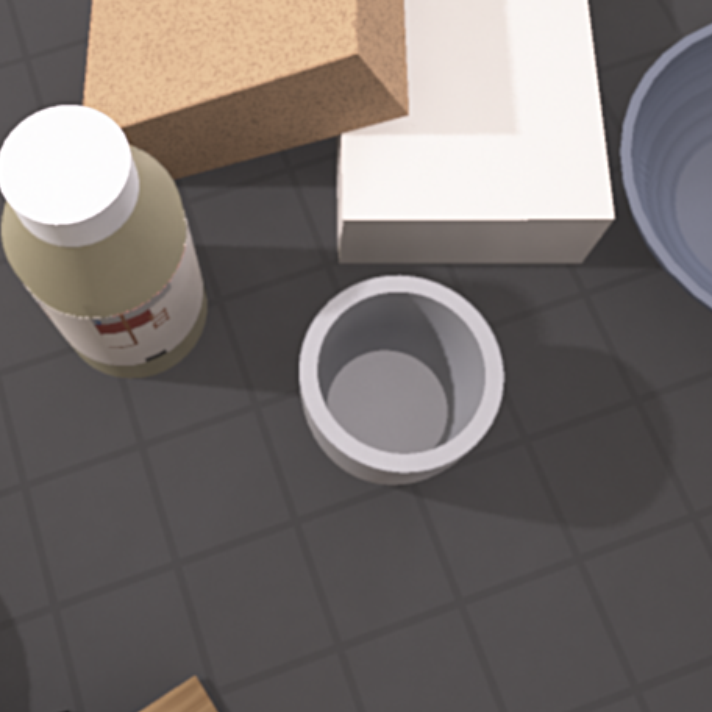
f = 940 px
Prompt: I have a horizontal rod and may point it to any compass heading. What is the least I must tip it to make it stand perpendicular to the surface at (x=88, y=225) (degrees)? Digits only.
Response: 1

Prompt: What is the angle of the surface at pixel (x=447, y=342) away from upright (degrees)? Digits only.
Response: 4

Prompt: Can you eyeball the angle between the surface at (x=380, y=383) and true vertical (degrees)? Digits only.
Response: 90

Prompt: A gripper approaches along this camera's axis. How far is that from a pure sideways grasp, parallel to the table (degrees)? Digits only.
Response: 73

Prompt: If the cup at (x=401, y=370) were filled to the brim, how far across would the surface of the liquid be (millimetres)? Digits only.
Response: 44

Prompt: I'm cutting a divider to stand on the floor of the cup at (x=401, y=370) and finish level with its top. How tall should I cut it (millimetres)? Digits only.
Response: 42

